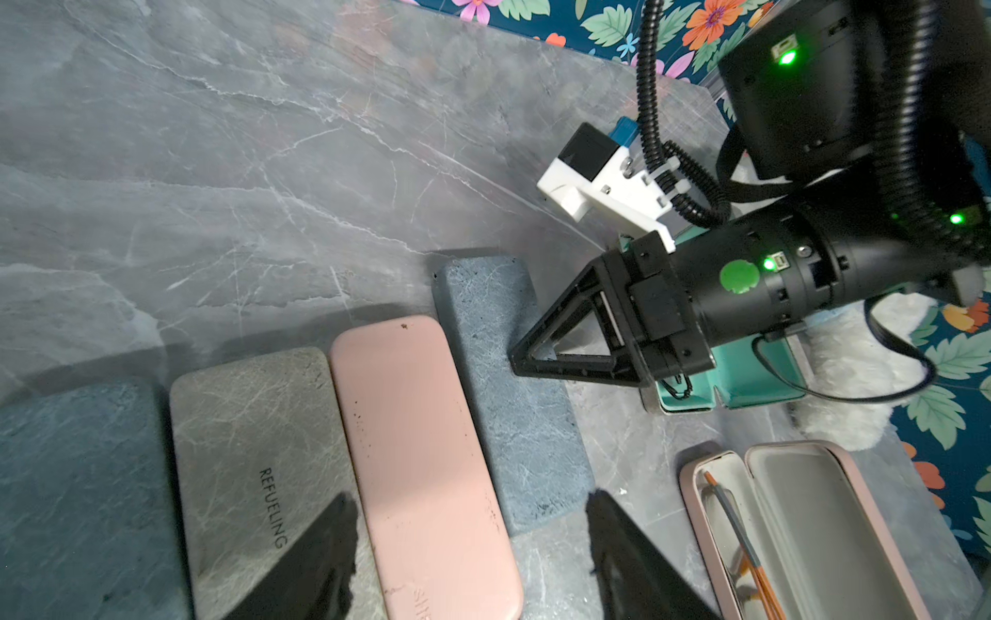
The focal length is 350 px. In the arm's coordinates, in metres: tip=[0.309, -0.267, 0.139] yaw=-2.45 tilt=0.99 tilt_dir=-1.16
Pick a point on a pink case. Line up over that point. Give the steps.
Pink case: pixel (449, 573)
Going straight down, the gripper lands at: (411, 501)
Gap right in the image ≈ 0.022 m
Gap up in the image ≈ -0.030 m
Image right, in the arm's axes = (cos(yaw), sin(yaw)) = (cos(-2.45), sin(-2.45)) = (-0.770, -0.638)
Image up, in the arm's axes = (-sin(yaw), cos(yaw)) = (0.638, -0.770)
Move = gap right · image right + gap up · image up = 0.022 · (-0.770, -0.638) + (-0.030) · (0.638, -0.770) = (-0.036, 0.009) m
Target = tip + move = (0.309, -0.267) + (-0.036, 0.009) = (0.273, -0.258) m
Distance to move = √((-0.036)² + 0.009²) = 0.037 m
Lined up already (within 0.02 m)? 0.037 ≥ 0.02, so no
